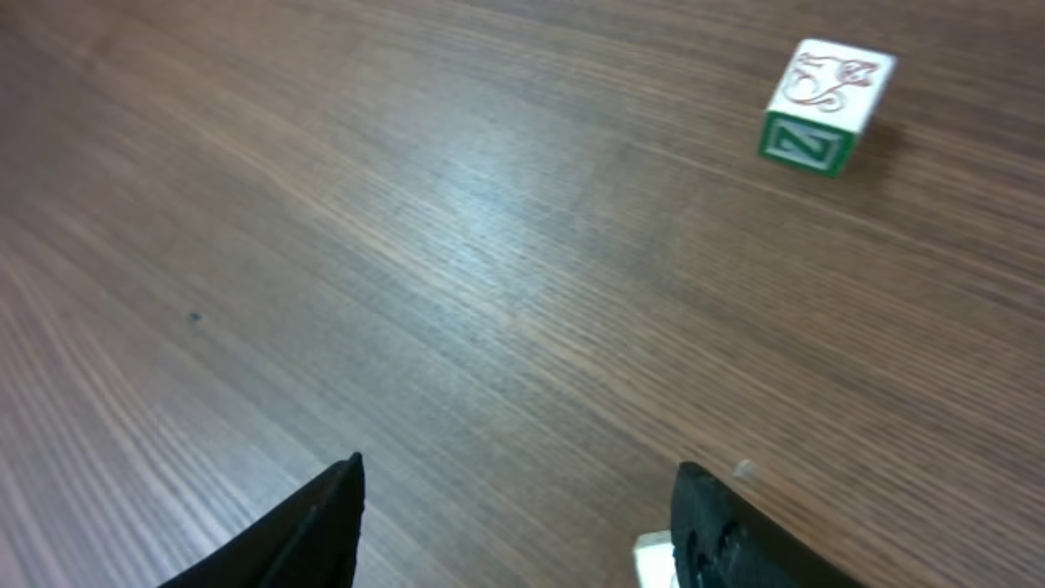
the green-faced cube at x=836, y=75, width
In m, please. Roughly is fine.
0.03
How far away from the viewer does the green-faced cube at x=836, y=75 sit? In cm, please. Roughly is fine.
18
